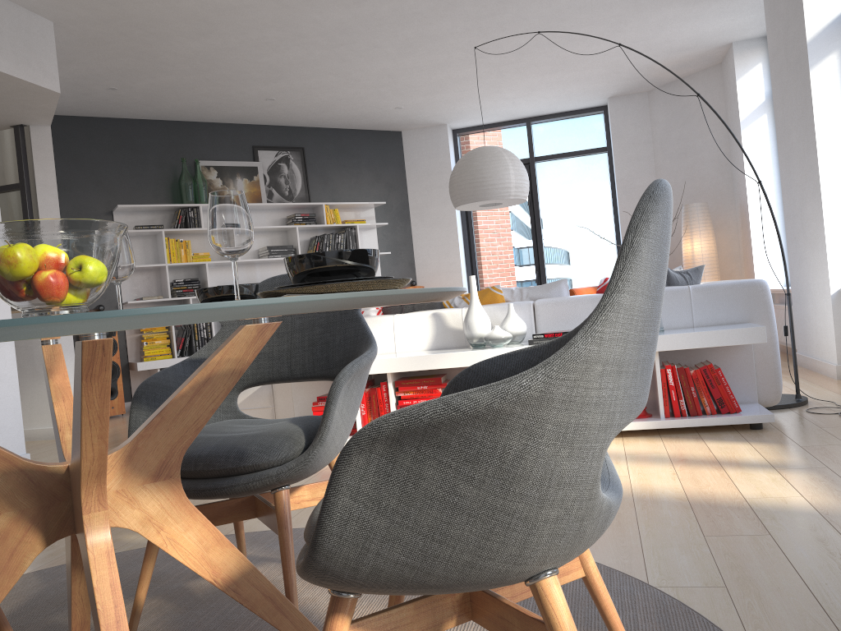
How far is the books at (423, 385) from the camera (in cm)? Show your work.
Endpoints: (392, 385), (447, 382)
Actual size ≈ 30.5 cm
Size in the image = √((447 - 392)² + (385 - 382)²) = 55 px
Focal length ≈ 730 px
Distance from the camera = focal length · actual size / size in the image = 730 · 30.5 / 55 = 404.8 cm
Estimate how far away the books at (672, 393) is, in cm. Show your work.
Endpoints: (667, 363), (677, 417)
Actual size ≈ 28.3 cm
Size in the image = √((677 - 667)² + (417 - 363)²) = 55 px
Distance from the camera = focal length · actual size / size in the image = 730 · 28.3 / 55 = 375.6 cm
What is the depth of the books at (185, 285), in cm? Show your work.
Endpoints: (170, 286), (199, 284)
Actual size ≈ 30.3 cm
Size in the image = √((199 - 170)² + (286 - 284)²) = 29 px
Distance from the camera = focal length · actual size / size in the image = 730 · 30.3 / 29 = 762.7 cm
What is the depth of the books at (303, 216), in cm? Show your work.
Endpoints: (287, 216), (316, 216)
Actual size ≈ 33.1 cm
Size in the image = 316 - 287 = 29 px
Distance from the camera = focal length · actual size / size in the image = 730 · 33.1 / 29 = 833.2 cm
